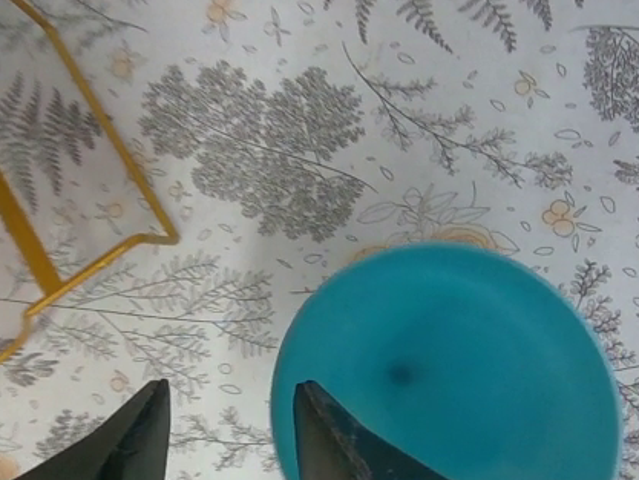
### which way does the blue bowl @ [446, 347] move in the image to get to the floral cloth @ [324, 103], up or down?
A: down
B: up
B: up

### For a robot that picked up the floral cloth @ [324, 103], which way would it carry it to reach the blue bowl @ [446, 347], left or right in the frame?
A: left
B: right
B: right

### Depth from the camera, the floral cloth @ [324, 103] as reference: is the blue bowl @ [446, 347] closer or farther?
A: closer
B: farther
A: closer

